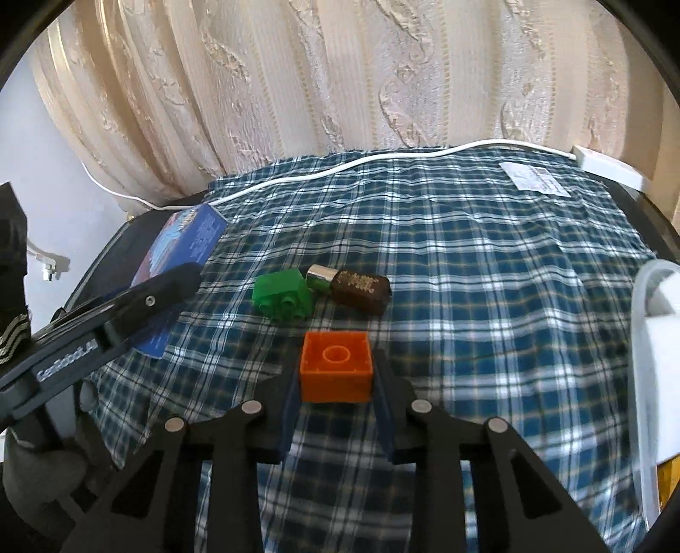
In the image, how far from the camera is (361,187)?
277 millimetres

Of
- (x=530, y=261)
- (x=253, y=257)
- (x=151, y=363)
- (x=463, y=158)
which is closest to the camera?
(x=530, y=261)

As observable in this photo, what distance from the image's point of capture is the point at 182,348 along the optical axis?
18.7 cm

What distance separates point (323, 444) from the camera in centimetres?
12.0

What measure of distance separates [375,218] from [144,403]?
26.0 cm

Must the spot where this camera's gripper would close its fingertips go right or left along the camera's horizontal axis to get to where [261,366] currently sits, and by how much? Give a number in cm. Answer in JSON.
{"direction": "left", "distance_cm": 4.9}

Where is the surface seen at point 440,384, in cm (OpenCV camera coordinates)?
(5.7, 5.0, 12.6)

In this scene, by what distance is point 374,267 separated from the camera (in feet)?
0.636

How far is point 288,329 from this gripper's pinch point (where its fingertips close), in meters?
0.058

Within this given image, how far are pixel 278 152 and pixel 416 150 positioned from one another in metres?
0.220

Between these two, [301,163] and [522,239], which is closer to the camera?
[522,239]

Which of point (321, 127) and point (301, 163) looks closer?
point (321, 127)

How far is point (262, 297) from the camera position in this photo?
162 mm

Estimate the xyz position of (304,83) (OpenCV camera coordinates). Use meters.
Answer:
(-0.040, -0.273, 0.264)

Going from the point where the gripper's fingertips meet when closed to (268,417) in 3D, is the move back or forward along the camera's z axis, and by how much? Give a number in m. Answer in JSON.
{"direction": "back", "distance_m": 0.054}

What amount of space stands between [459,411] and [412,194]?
21.2 cm

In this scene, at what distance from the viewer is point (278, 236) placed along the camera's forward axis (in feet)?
0.834

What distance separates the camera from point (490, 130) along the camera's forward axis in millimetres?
271

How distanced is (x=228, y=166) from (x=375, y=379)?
1.498ft

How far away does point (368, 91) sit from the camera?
0.278m

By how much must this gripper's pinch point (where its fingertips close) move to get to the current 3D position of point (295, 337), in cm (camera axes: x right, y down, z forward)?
(-2.8, -0.5, 4.2)

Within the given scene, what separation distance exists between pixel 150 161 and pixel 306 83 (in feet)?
1.148

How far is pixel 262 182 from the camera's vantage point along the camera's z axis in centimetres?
38.1

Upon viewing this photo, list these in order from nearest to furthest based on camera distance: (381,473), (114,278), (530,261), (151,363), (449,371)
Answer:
(381,473) < (449,371) < (530,261) < (151,363) < (114,278)

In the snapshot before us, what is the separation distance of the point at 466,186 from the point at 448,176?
30 mm

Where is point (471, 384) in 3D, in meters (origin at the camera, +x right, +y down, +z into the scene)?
(0.073, 0.050, 0.121)

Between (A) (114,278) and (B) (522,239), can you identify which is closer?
(B) (522,239)
